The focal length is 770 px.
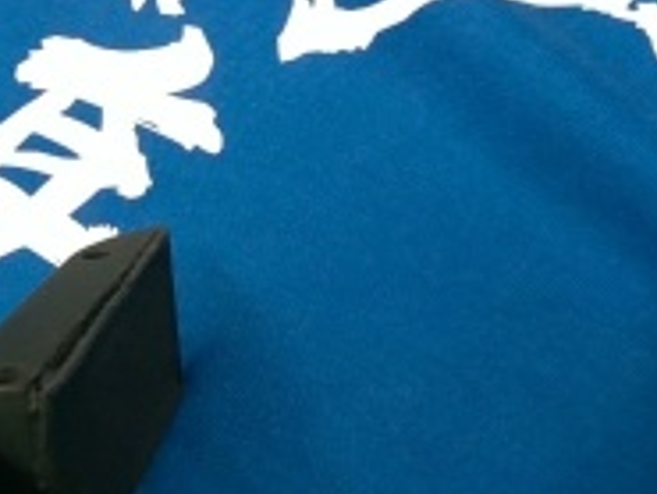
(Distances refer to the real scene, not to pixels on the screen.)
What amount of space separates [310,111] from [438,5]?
0.03m

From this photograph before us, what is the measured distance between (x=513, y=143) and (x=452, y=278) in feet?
0.09

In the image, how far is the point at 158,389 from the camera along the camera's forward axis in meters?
0.09

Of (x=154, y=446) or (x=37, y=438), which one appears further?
(x=154, y=446)

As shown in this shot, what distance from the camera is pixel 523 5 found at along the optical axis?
0.443 feet

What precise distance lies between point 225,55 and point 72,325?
0.07 m

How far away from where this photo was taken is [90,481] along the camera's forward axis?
0.07 metres

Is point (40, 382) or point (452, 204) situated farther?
point (452, 204)

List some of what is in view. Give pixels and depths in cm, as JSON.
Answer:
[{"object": "fabric", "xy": [445, 392], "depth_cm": 10.4}]

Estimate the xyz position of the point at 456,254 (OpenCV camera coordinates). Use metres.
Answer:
(0.019, 0.001, 0.113)

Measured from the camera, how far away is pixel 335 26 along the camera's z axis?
13.5 centimetres

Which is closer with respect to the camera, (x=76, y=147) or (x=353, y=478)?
(x=353, y=478)

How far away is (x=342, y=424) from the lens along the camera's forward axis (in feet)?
0.34

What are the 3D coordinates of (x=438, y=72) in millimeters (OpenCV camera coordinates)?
(19, -29, 129)

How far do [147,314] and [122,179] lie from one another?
0.148 feet

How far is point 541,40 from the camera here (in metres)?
0.13

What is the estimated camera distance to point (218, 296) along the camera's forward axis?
11.3cm

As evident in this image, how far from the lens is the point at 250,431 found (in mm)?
103
